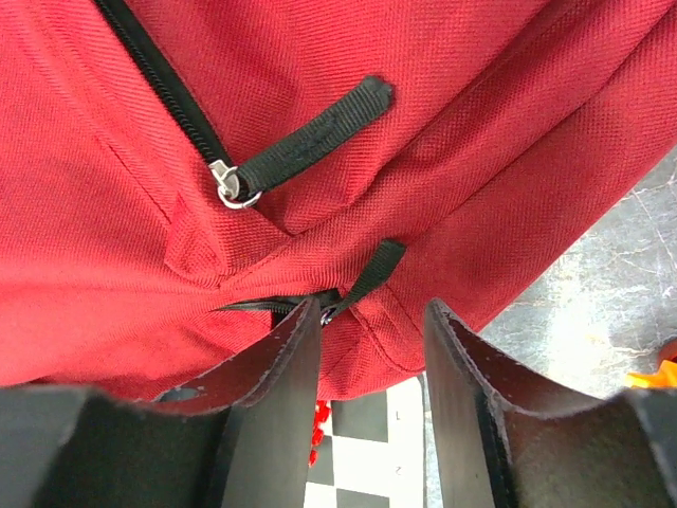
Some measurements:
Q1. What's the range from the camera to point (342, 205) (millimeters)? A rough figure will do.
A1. It's about 147 mm away.

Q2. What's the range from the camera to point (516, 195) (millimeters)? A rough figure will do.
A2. It's about 153 mm away.

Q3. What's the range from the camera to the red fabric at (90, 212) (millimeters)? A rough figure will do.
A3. It's about 178 mm away.

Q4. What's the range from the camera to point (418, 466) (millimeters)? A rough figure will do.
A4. It's about 270 mm away.

